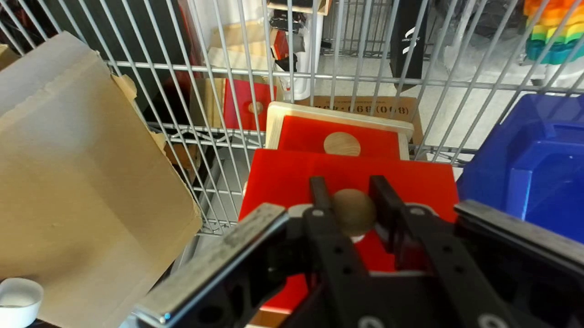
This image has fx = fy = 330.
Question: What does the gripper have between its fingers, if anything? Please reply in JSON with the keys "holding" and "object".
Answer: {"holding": true, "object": "round wooden ball or knob"}

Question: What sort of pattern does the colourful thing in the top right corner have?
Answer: It has bumpy rainbow stripes running from orange and yellow to green and blue.

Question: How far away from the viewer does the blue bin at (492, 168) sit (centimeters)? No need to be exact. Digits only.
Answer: 29

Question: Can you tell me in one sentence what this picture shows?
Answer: A black gripper holds a round wooden piece above flat red panels on a wire shelf, with a cardboard box on the left and a blue plastic container on the right.

